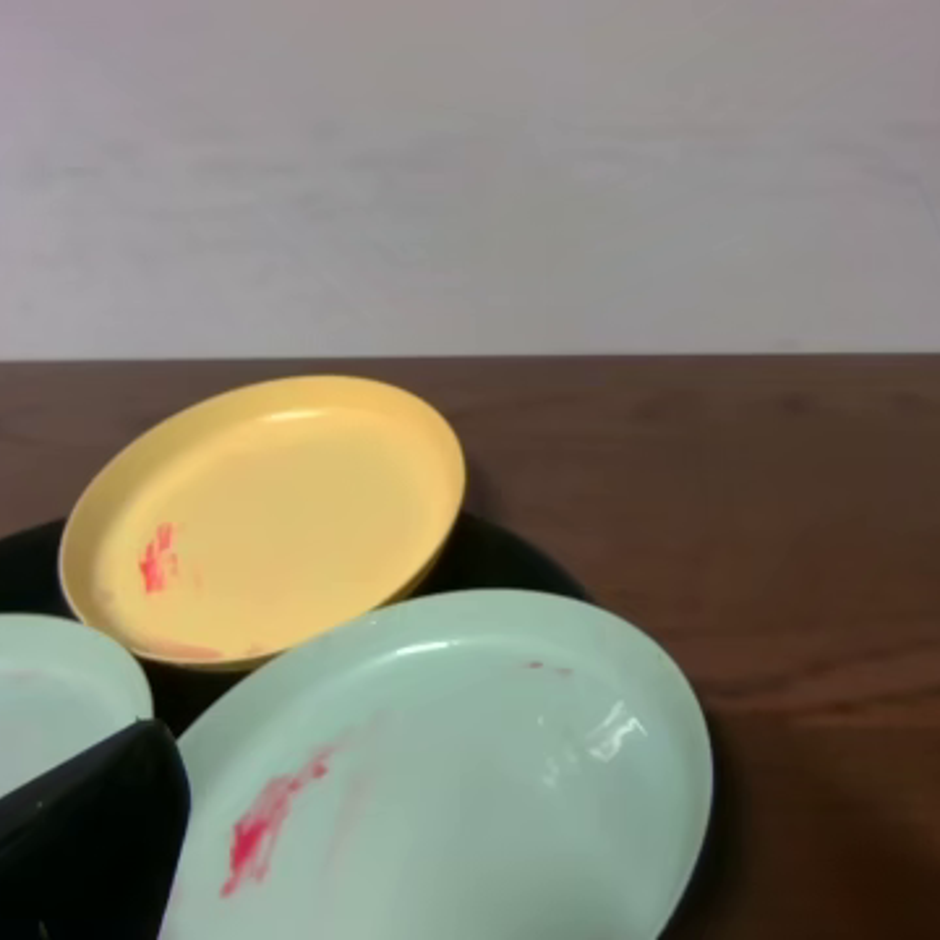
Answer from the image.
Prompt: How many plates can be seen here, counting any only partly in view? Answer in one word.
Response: Three

Prompt: State the lateral offset of the yellow plate seen at (x=262, y=513) with respect to the gripper tips.
Response: left: 154 millimeters

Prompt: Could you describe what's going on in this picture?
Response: Some shallow, rounded dishes in soft colours sit together on something round and black, and a few have reddish smears on them. They rest on a dark brown surface in front of a plain, pale wall. A black object, probably part of the gripper, pokes in at the lower left.

Prompt: Say the depth of the yellow plate seen at (x=262, y=513).
Response: around 408 millimeters

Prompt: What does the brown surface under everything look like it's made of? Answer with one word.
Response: Wood

